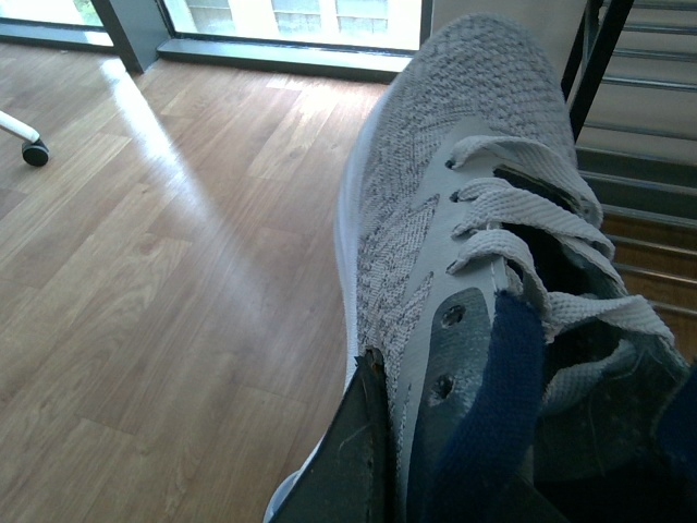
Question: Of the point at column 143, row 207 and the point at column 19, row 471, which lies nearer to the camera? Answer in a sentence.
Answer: It's the point at column 19, row 471.

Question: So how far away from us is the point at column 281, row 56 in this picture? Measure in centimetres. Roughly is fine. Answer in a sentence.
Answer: It's 129 centimeters away.

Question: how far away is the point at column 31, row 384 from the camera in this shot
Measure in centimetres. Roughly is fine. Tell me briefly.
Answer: Roughly 68 centimeters.

